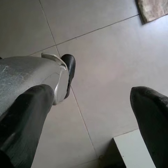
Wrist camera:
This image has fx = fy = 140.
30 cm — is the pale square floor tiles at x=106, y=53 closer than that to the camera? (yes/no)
no
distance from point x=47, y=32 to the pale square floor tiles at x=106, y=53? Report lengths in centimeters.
26.6 cm or so.
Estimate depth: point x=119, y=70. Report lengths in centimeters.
I'd say 64.5 cm.
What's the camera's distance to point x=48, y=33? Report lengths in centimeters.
Around 59.2 cm.
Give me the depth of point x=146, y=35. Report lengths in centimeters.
It's roughly 61.9 cm from the lens.
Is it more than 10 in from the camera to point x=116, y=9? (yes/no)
yes
